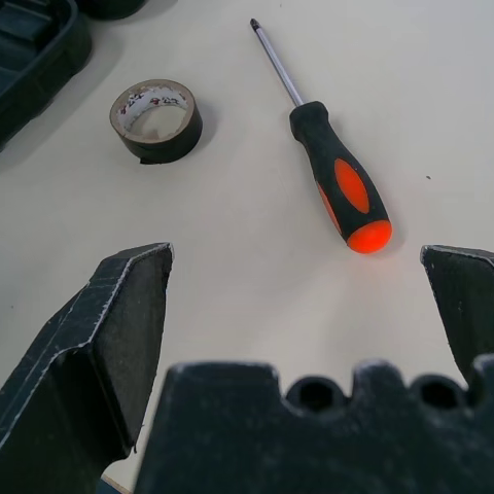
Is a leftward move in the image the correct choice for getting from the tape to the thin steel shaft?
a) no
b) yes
a) no
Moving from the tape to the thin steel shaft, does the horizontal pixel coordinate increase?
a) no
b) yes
b) yes
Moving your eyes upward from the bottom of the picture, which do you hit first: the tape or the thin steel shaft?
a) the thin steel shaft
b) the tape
b) the tape
